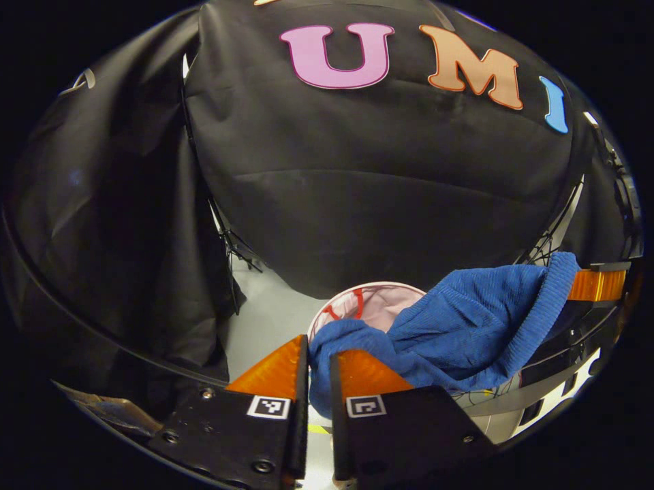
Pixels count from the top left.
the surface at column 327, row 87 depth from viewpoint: 14.9 in.
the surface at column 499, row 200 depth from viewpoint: 18.8 in.
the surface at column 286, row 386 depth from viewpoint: 3.2 in.
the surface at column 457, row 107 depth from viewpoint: 13.8 in.
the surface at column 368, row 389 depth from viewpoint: 3.1 in.
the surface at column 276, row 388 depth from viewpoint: 3.1 in.
